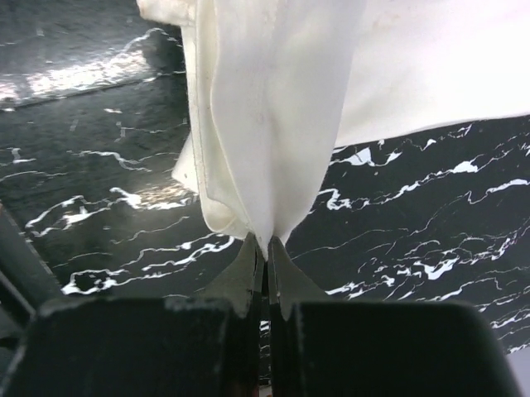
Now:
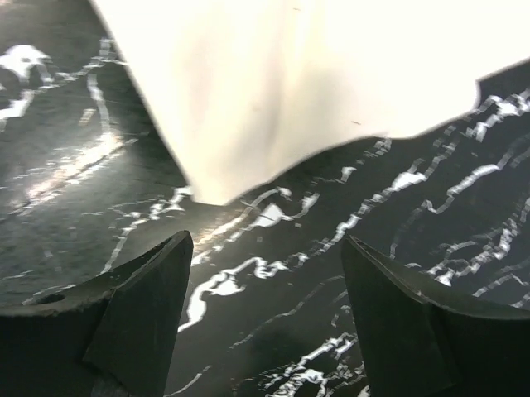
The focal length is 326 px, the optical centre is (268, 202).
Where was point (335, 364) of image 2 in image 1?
hidden
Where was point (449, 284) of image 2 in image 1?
[450, 267]
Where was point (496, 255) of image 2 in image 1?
[492, 257]
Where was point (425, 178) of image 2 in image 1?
[477, 171]
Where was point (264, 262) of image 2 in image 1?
[338, 196]
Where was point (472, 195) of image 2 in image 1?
[500, 200]
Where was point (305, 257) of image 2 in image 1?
[367, 203]
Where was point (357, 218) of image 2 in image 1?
[417, 185]
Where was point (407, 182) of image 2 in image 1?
[464, 170]
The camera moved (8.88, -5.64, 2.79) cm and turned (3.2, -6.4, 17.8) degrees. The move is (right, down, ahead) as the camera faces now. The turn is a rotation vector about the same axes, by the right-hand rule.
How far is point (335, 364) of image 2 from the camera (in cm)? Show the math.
Same point in image 1: hidden, so can't triangulate
Depth ≈ 30.1 cm
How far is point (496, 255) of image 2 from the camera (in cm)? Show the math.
Same point in image 1: (492, 257)
Lens distortion: small
Without the rotation = (492, 257) rotated by (-3.2, 6.4, -17.8) degrees = (561, 197)
Parallax in x = 561 − 496 = 65 px
Pixels from centre = 561 − 268 = 293 px
Depth = (focal length × move right − pixels from centre × move ahead) / parallax = (326 × 8.88 − 293 × 2.79) / 65 = (2894.88 − 817.47) / 65 = 2077.41 / 65 = 32.0 cm
